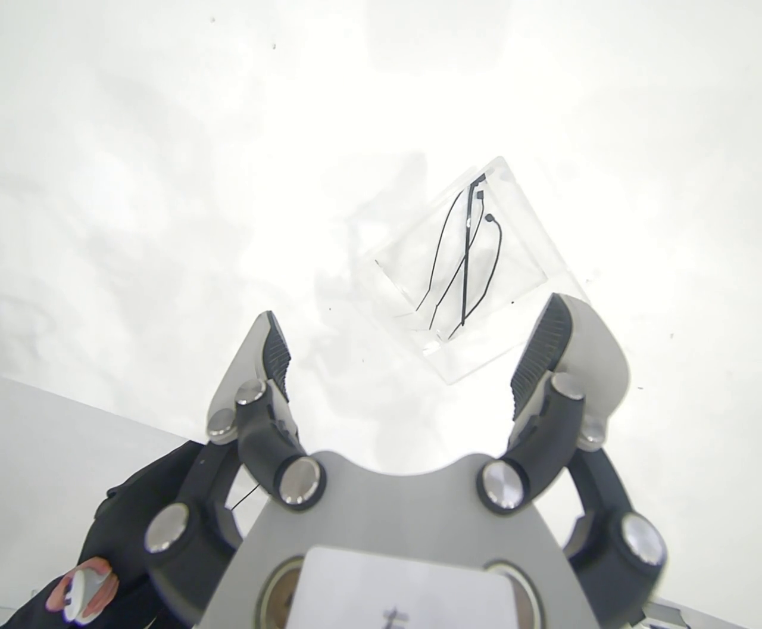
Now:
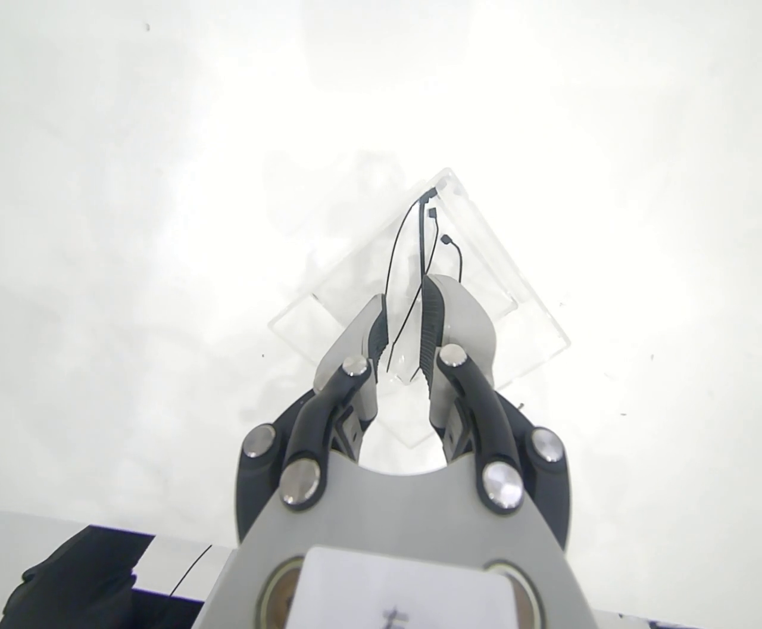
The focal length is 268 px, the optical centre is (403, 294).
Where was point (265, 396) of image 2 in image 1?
[329, 342]
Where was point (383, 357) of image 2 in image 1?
[427, 316]
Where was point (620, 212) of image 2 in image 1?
[653, 198]
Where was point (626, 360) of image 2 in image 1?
[648, 337]
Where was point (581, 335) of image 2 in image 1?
[606, 310]
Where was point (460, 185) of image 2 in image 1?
[509, 171]
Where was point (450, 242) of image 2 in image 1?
[493, 220]
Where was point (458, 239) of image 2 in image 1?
[500, 218]
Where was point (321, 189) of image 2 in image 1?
[390, 173]
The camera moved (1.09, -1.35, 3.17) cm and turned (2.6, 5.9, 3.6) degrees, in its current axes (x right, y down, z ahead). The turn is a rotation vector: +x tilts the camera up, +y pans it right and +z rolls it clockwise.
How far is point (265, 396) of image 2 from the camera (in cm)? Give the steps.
Same point in image 1: (329, 342)
Lens distortion: small
Without the rotation = (329, 342) rotated by (-2.6, -5.9, -3.6) degrees = (301, 362)
Disparity in x = 301 - 265 = 36 px
Pixels from centre = 301 - 403 = -102 px
Depth = (focal length × move right - pixels from centre × move ahead) / disparity = (268 × 1.09 - (-102) × 3.17) / 36 = (292.12 - (-323.34)) / 36 = 615.46 / 36 = 17.1 cm
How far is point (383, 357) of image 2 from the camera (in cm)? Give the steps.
Same point in image 1: (427, 316)
Lens distortion: small
Without the rotation = (427, 316) rotated by (-2.6, -5.9, -3.6) degrees = (401, 327)
Disparity in y = 327 - 357 = -30 px
Pixels from centre = 327 - 294 = 33 px
Depth = (focal length × move down - pixels from centre × move ahead) / disparity = (268 × (-1.35) - 33 × 3.17) / (-30) = (-361.8 - 104.61) / (-30) = -466.41 / (-30) = 15.5 cm
